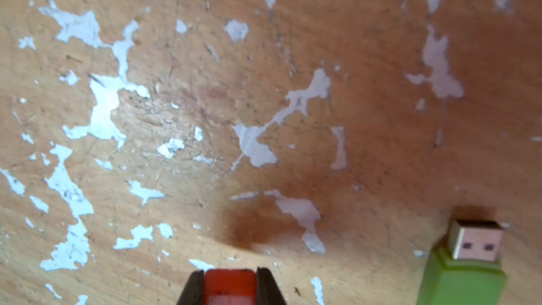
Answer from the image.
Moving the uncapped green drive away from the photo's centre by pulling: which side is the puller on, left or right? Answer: right
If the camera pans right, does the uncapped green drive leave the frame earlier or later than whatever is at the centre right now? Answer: later
